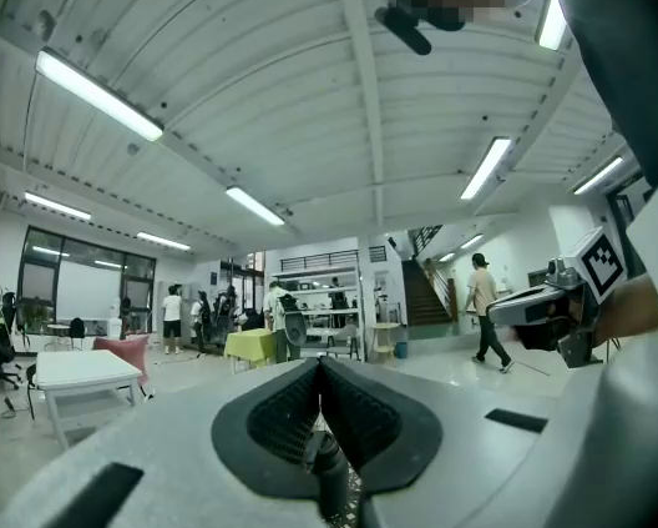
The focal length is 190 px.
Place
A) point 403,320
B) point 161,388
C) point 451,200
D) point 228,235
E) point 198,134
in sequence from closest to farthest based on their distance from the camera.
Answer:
point 198,134
point 161,388
point 451,200
point 228,235
point 403,320

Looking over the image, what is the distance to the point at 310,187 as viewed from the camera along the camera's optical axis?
8.908 feet

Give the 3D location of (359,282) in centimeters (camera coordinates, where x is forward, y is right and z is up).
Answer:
(348.3, 57.1, -34.8)

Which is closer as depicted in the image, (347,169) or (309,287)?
(347,169)

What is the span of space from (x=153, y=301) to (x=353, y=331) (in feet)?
16.253

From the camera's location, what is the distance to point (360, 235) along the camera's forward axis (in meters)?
4.013

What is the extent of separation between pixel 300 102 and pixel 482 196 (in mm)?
3389

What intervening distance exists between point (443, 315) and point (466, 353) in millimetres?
1986

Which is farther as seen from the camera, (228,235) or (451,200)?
(228,235)

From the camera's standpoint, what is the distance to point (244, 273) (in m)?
4.802

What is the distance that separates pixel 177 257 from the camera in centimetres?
423.0

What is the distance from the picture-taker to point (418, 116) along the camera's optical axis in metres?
1.533

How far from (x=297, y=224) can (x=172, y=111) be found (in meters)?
2.938

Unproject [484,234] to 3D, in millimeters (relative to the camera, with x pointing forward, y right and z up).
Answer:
(4339, 4209, 810)

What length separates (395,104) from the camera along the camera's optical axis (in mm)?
1411

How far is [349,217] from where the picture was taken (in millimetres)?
3816

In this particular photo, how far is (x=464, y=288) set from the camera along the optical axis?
4777 mm

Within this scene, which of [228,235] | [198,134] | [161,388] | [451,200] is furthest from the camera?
[228,235]

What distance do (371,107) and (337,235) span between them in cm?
293.6

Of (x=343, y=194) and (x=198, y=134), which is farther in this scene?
(x=343, y=194)

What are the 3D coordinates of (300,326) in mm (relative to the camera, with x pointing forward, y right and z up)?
(2525, -384, -873)

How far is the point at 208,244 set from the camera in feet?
13.136

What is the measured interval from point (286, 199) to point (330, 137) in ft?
4.504
